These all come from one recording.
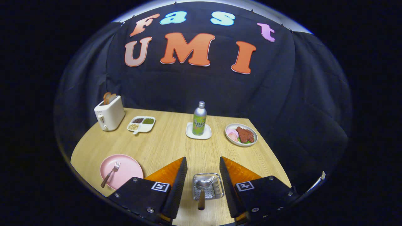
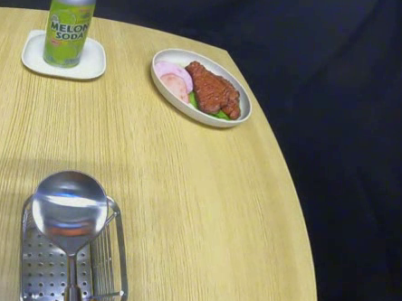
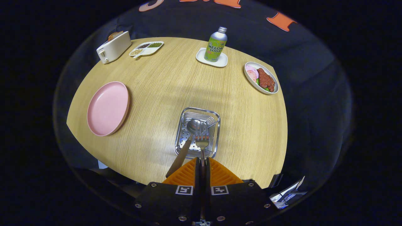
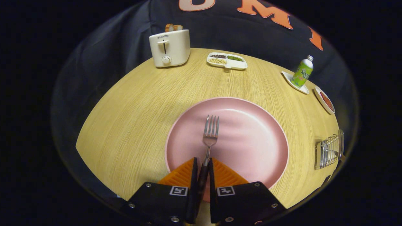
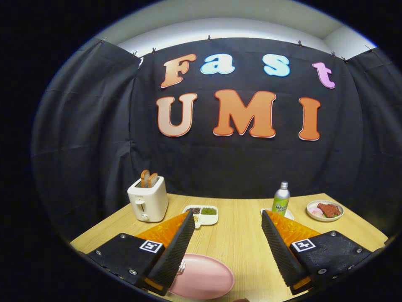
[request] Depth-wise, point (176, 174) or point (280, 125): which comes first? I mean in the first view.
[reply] point (176, 174)
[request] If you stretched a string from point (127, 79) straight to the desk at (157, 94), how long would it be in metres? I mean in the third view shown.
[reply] 0.169
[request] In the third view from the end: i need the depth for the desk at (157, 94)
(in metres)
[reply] 0.295
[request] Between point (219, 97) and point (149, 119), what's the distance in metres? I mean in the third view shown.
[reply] 0.234
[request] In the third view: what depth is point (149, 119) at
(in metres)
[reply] 0.267
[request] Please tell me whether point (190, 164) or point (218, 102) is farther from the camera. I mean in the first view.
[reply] point (218, 102)
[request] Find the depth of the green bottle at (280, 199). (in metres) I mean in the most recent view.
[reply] 0.409
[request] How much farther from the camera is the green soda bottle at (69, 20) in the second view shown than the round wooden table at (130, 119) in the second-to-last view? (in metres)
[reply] 0.129
